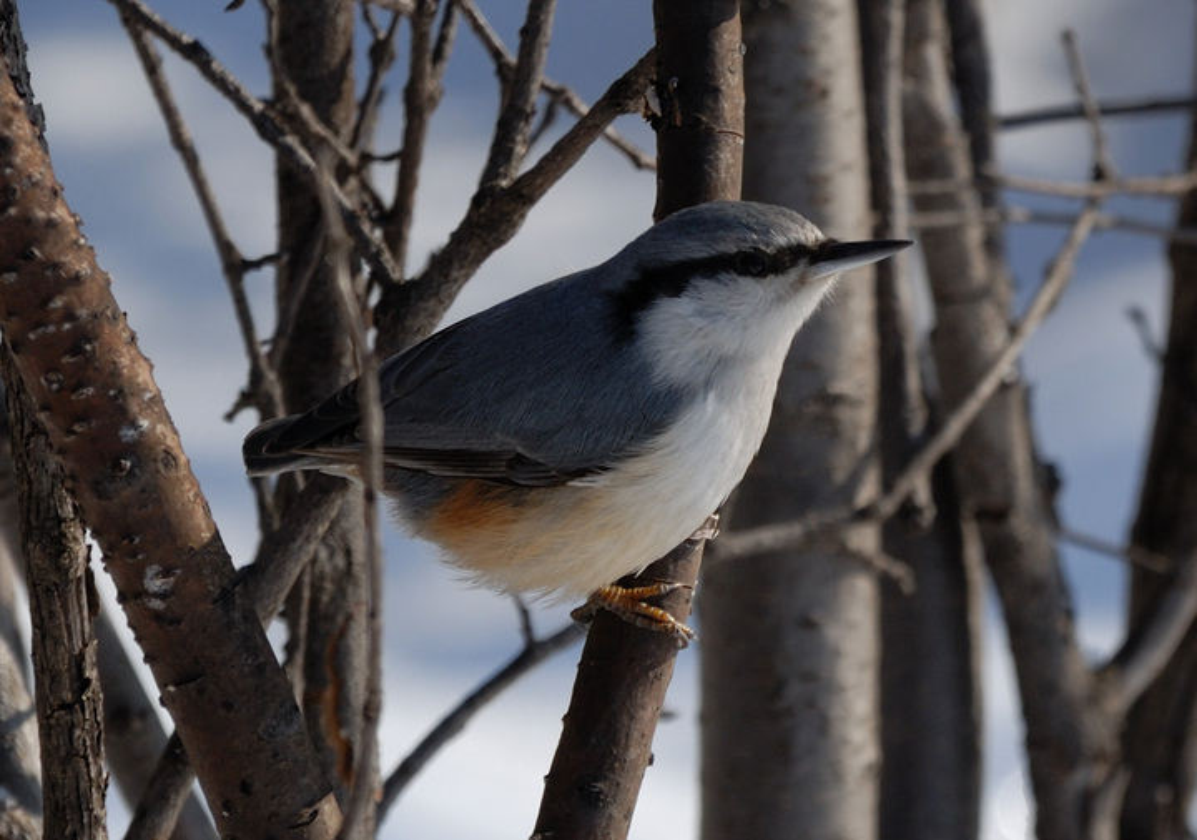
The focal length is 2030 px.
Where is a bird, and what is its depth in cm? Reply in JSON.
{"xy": [587, 406], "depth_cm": 38.7}
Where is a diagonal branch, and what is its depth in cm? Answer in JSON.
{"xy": [497, 218], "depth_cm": 38.8}
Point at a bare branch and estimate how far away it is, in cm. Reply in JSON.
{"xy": [941, 433], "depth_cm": 51.9}
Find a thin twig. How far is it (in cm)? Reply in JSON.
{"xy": [215, 223], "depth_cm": 43.5}
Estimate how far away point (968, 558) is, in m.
0.621
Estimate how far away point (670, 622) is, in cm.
37.8
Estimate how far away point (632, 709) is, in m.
0.365
